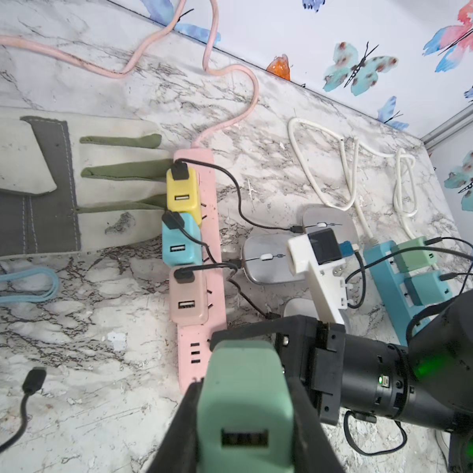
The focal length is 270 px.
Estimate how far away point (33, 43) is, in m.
0.278
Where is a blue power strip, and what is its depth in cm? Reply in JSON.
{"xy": [387, 278], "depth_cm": 41.1}
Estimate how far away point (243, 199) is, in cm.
35.2
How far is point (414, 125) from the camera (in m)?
0.708
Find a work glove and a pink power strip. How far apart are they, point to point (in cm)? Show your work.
Work glove: at (18, 171), depth ~ 22.9 cm
Pink power strip: at (186, 368), depth ~ 21.4 cm
Difference in the image plane ~ 21.2 cm
Depth difference = 22.9 - 21.4 = 1.5 cm
Total distance = sqrt(difference in the image plane**2 + depth difference**2) = sqrt(21.2**2 + 1.5**2) = 21.3 cm
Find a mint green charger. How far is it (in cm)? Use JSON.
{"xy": [244, 409], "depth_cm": 6.7}
